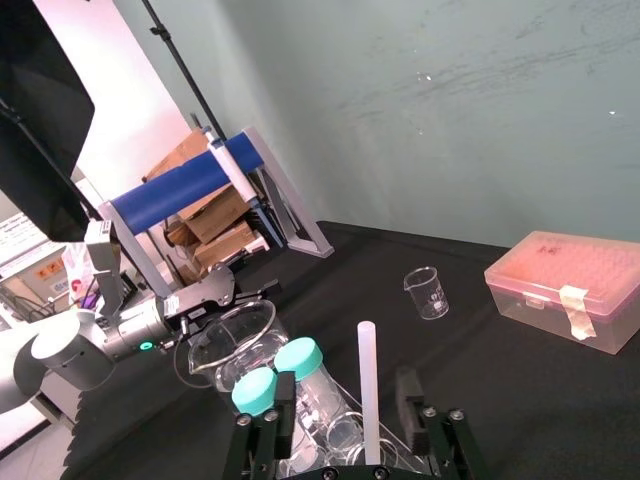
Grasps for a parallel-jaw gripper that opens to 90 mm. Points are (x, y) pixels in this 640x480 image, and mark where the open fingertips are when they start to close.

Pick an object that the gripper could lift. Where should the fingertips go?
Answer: [[404, 306], [453, 287]]

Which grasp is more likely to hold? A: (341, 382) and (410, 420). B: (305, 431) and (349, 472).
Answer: A

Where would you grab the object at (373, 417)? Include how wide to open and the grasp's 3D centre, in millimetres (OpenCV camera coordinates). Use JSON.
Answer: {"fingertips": [[352, 383], [402, 411]], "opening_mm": 30, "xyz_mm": [21, 61, 159]}

